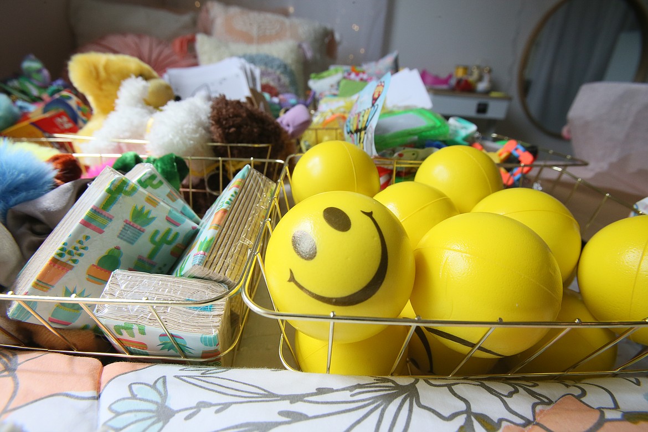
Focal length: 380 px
> Compare the depth of the plastic wrapped item located at (166, 315) and the cream textured pillow located at (262, 56); which is closer to the camera?
[A] the plastic wrapped item
[B] the cream textured pillow
[A]
> is the camera less than 8 inches away from the yellow plush toy located at (109, 81)
[A] No
[B] Yes
[A]
> Camera distance of the point at (618, 164)?
[A] 9 inches
[B] 15 inches
[C] 26 inches
[C]
> From where this photo was taken, how far away is the point at (437, 12)?
[A] 45 inches
[B] 28 inches
[C] 17 inches
[A]
> Please give distance of the plastic wrapped item located at (166, 315) from the yellow plush toy located at (109, 81).
[A] 7 inches
[B] 14 inches
[B]
> nearer the camera? the point at (6, 194) or the point at (302, 33)
[A] the point at (302, 33)
[B] the point at (6, 194)
[B]
